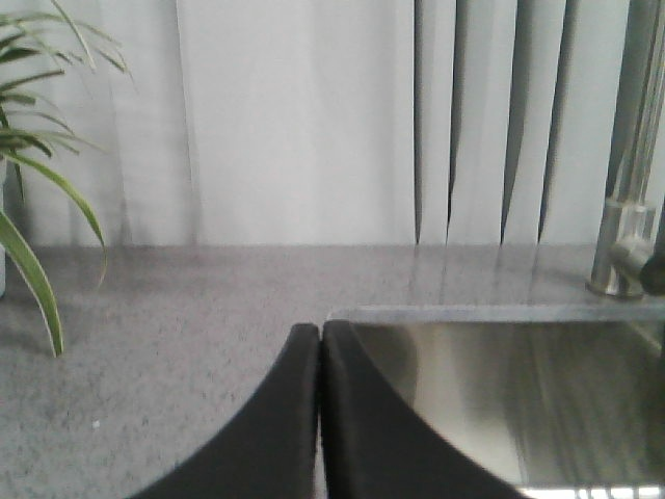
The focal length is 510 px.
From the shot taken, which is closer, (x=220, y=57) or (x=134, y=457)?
(x=134, y=457)

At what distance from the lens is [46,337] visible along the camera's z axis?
0.436 metres

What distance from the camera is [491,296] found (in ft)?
1.688

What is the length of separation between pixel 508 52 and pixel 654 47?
163 mm

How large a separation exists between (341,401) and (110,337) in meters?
0.403

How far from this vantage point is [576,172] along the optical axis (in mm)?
630

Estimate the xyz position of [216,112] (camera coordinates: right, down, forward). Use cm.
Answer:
(-11.9, -13.3, 60.1)

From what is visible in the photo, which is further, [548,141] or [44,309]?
[548,141]

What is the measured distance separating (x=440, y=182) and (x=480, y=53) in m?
0.154

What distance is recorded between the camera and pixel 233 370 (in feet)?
1.273

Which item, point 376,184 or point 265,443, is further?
point 376,184

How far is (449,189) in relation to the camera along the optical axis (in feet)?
2.112

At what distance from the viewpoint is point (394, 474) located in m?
0.062

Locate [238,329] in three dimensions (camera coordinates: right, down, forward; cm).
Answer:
(-7.0, 8.9, 44.9)

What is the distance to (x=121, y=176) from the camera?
0.622m

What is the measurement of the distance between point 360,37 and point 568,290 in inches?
13.96

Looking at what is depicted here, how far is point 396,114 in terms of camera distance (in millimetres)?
608

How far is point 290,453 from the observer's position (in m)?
0.066

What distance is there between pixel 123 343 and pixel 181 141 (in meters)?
0.269

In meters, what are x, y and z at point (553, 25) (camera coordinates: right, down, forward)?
(0.261, -0.225, 0.578)

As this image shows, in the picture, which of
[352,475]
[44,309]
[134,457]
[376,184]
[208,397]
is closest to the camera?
[352,475]

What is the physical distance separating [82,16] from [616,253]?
0.607 meters

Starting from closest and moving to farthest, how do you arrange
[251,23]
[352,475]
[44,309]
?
1. [352,475]
2. [44,309]
3. [251,23]
